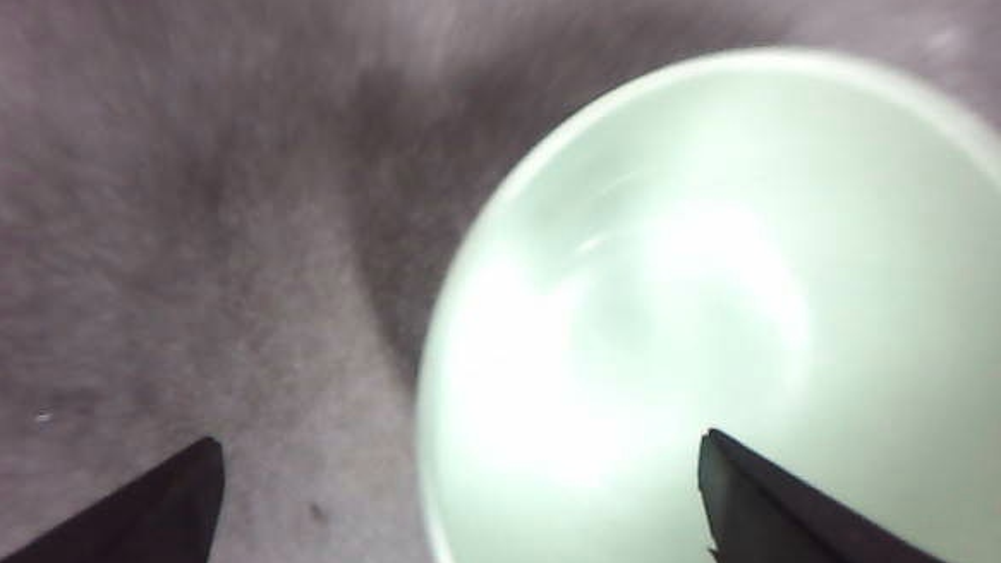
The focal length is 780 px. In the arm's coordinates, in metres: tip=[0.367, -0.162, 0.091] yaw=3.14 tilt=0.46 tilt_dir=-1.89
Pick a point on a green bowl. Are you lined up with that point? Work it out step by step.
Green bowl: at (751, 249)
Spot straight below the gripper: (458, 443)
Offset right in the picture ~ 0.074 m
Offset up in the picture ~ 0.037 m
Picture right, in the arm's axes = (cos(yaw), sin(yaw)) = (cos(3.14), sin(3.14)) = (-1.000, 0.002)
Picture up, in the arm's axes = (-sin(yaw), cos(yaw)) = (-0.002, -1.000)
Move = offset right * picture right + offset up * picture up = 0.074 * (-1.000, 0.002) + 0.037 * (-0.002, -1.000) = (-0.074, -0.037) m
Target = tip + move = (0.367, -0.162) + (-0.074, -0.037) = (0.293, -0.199) m
Distance to move = sqrt((-0.074)**2 + (-0.037)**2) = 0.083 m
Lined up (within 0.02 m)? 0.083 >= 0.02, so no
